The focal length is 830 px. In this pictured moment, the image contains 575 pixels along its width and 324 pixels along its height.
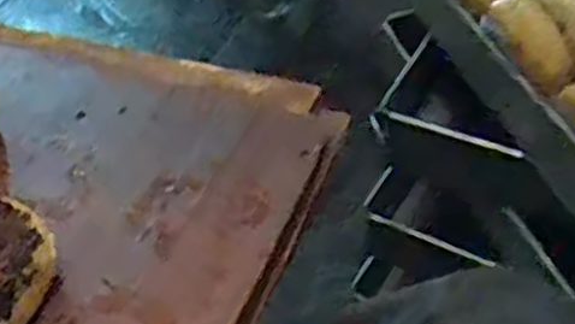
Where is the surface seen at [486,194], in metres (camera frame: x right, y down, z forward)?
(0.168, 0.028, 0.704)

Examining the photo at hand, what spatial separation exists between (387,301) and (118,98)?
23.4cm

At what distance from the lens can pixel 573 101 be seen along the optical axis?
535mm

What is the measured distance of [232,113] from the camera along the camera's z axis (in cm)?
50.5

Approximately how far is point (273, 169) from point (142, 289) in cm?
11.3

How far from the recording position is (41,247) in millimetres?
388

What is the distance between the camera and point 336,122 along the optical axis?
498mm

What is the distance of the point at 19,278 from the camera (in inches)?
14.68

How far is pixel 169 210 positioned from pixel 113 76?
0.136 m

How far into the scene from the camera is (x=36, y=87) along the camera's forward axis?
53.6 cm

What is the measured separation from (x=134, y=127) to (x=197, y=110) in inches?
1.61

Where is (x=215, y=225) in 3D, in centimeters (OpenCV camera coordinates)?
(-3.8, 3.4, 43.0)

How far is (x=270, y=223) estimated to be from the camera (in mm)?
431

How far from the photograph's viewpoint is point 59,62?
541 millimetres

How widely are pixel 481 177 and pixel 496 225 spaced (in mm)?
51

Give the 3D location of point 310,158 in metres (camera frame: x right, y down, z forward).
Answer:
(0.013, -0.002, 0.468)

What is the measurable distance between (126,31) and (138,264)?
104.9 centimetres

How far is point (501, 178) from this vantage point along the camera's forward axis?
2.211 feet
